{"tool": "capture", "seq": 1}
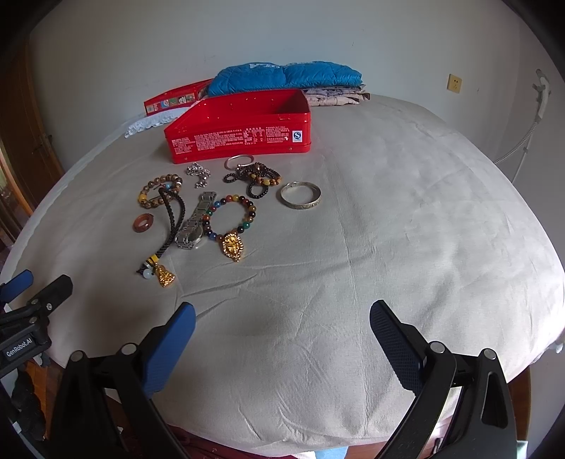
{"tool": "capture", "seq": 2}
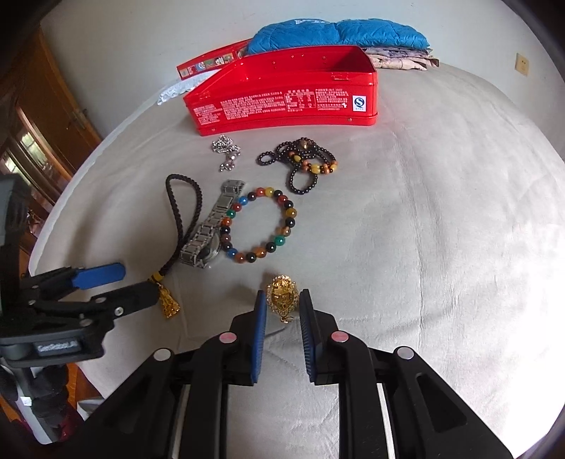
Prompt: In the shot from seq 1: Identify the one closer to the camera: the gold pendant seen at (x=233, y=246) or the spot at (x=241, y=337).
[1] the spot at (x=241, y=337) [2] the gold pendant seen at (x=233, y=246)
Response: 1

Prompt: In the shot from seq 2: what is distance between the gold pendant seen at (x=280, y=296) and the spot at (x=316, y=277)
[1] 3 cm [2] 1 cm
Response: 1

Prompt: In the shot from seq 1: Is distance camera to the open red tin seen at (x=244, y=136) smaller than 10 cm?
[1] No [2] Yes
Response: 1

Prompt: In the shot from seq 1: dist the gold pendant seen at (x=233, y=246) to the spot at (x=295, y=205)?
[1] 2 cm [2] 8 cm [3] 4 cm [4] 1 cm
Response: 2

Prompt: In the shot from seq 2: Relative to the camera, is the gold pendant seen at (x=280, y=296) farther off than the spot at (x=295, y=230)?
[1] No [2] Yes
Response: 1

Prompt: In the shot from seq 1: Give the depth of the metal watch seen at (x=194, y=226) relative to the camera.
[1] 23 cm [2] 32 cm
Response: 1

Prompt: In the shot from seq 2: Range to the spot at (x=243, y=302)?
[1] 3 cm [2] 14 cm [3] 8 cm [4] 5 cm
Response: 2

